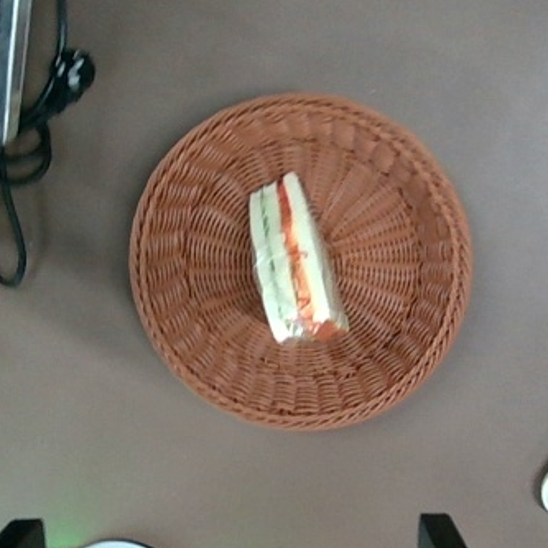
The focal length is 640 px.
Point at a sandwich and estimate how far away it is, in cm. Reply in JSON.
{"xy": [295, 257], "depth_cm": 50.7}
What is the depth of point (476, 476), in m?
0.647
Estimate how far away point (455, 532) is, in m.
0.134
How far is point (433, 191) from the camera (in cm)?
51.9
